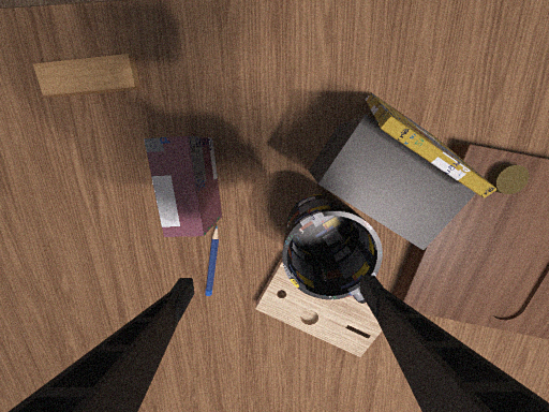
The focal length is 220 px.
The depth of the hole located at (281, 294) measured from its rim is 1.0 centimetres.
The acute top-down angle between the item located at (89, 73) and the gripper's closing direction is 3°.
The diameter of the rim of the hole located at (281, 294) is 1.1 centimetres.
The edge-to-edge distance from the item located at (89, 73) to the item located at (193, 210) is 5.3 centimetres.
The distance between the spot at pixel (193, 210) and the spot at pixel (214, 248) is 7.1 centimetres.
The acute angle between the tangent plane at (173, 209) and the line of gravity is 90°.
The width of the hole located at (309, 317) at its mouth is 2.0 centimetres.
